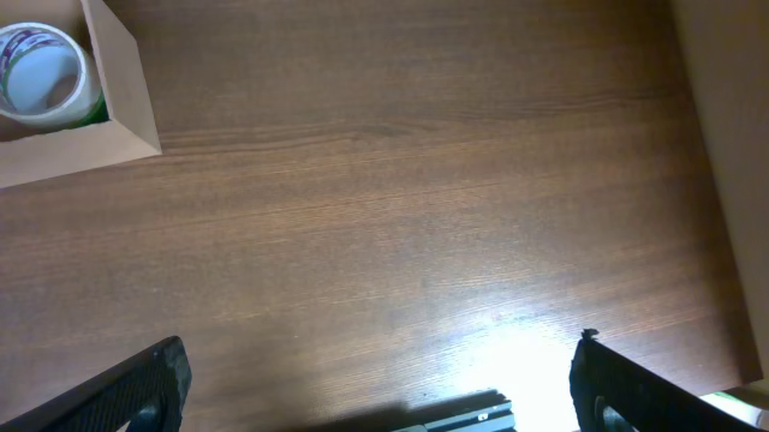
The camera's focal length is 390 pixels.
To line the gripper up with the cardboard box seen at [49, 155], it needs to move 301 millimetres to the left.
Moving straight along its axis, the tool tip reaches the level of the cardboard box seen at [49, 155] after 265 millimetres.
